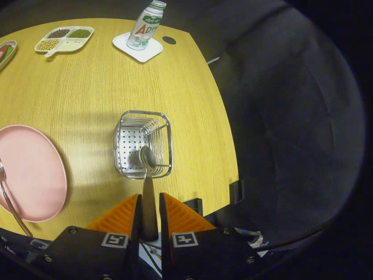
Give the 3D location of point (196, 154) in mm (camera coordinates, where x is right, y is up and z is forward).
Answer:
(28, -41, 378)

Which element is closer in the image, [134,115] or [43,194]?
[43,194]

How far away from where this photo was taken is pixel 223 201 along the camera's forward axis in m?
0.409

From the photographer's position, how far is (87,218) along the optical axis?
7.69 inches

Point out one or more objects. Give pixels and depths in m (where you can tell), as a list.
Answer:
- fork [0,173]
- white coaster [136,48]: 0.337 m
- drink bottle [145,25]
- spoon [147,157]
- wire cutlery holder [163,123]
- pink plate [35,173]: 0.148 m

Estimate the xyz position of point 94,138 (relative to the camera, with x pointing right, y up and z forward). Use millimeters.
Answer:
(-174, 3, 243)

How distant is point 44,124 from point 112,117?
0.148 metres

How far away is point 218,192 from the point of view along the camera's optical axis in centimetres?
39.9

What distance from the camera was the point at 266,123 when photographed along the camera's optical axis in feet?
2.066

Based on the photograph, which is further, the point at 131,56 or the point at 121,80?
the point at 131,56

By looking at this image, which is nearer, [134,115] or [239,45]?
[134,115]

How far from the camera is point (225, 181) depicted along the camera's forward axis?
42.5 cm

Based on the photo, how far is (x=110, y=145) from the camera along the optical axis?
25.9 cm

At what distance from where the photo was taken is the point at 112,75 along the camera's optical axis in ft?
0.957

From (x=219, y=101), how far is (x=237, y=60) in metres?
0.351

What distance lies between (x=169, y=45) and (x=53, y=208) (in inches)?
25.36

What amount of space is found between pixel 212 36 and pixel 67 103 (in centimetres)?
73.2

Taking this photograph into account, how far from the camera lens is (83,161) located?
0.723ft
